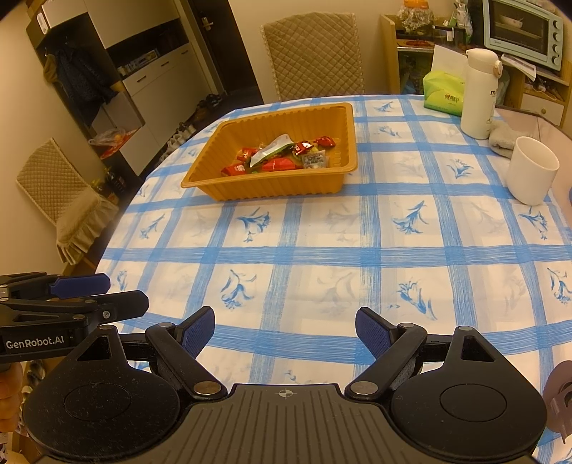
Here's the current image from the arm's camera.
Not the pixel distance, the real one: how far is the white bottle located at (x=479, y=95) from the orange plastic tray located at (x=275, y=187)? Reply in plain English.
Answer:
Looks like 42.3 centimetres.
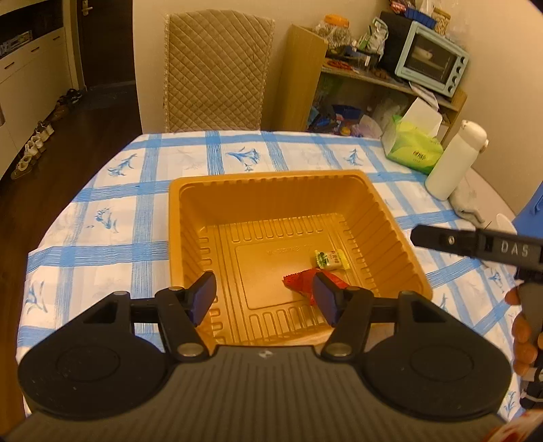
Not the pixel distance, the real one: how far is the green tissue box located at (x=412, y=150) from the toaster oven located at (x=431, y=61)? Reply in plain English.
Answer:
Looks like 86.8 centimetres.
